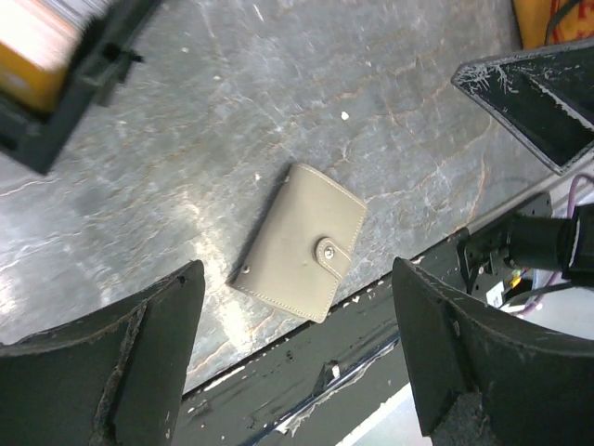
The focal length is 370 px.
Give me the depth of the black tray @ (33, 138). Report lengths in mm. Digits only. 156
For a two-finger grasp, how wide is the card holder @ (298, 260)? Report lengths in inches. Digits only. 3.1
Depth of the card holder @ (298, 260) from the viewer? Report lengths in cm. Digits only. 27.7
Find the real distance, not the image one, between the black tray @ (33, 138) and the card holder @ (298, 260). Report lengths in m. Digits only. 0.178
